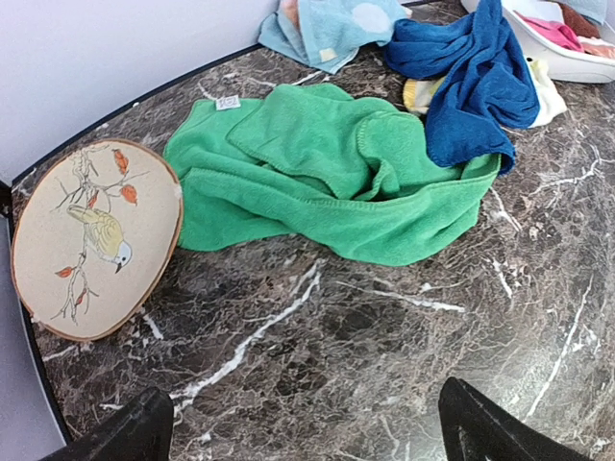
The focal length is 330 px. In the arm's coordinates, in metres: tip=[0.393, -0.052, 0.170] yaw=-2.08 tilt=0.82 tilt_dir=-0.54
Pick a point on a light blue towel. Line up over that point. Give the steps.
Light blue towel: at (333, 26)
Where the gripper would land: (300, 381)
Offset right in the image ≈ 0.040 m
Offset up in the image ≈ 0.342 m
Image right, in the arm's axes = (cos(yaw), sin(yaw)) = (cos(-2.08), sin(-2.08)) = (-0.487, -0.873)
Image up, in the arm's axes = (-sin(yaw), cos(yaw)) = (0.873, -0.487)
Move = offset right × image right + offset up × image up = 0.040 × (-0.487, -0.873) + 0.342 × (0.873, -0.487) = (0.279, -0.201) m
Target = tip + move = (0.393, -0.052) + (0.279, -0.201) = (0.672, -0.253) m
Length of the move = √(0.279² + (-0.201)²) = 0.344 m
Lined up already (within 0.02 m)? 0.344 ≥ 0.02, so no
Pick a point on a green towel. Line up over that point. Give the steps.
Green towel: at (325, 165)
Where the gripper would land: (300, 381)
Offset right in the image ≈ 0.021 m
Offset up in the image ≈ 0.165 m
Image right, in the arm's axes = (cos(yaw), sin(yaw)) = (cos(-2.08), sin(-2.08)) = (-0.487, -0.873)
Image up, in the arm's axes = (-sin(yaw), cos(yaw)) = (0.873, -0.487)
Move = offset right × image right + offset up × image up = 0.021 × (-0.487, -0.873) + 0.165 × (0.873, -0.487) = (0.134, -0.099) m
Target = tip + move = (0.393, -0.052) + (0.134, -0.099) = (0.527, -0.151) m
Length of the move = √(0.134² + (-0.099)²) = 0.167 m
Lined up already (within 0.02 m)? 0.167 ≥ 0.02, so no
